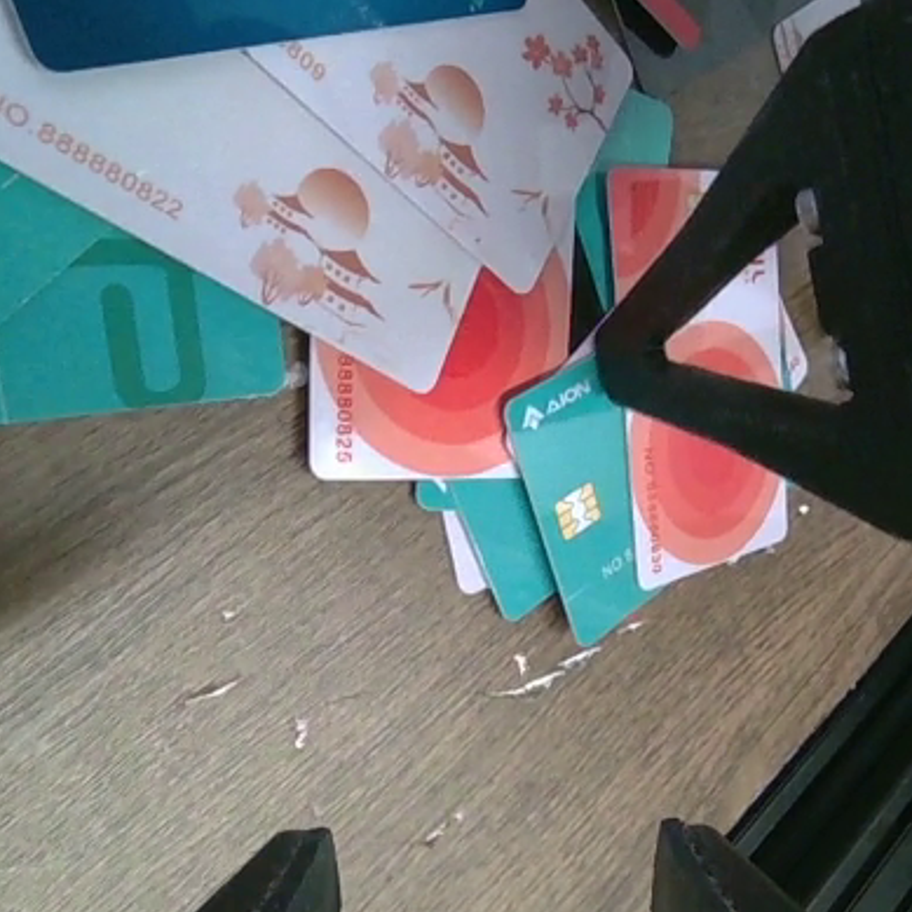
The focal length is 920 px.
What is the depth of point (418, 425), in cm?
16.1
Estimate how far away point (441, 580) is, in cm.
17.2
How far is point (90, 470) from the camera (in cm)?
13.2
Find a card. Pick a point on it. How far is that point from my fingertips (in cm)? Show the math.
Where the fingertips would meet: at (498, 882), depth ~ 9.5 cm
Card: at (193, 153), depth ~ 13.1 cm
Ahead = object depth - fingertip depth = 13.1 - 9.5 = 3.6 cm
Right of the fingertips ~ -4.4 cm
Down from the fingertips ~ -9.1 cm
Distance = sqrt(ahead**2 + right**2 + down**2) = sqrt(3.6**2 + (-4.4)**2 + (-9.1)**2) = 10.7 cm
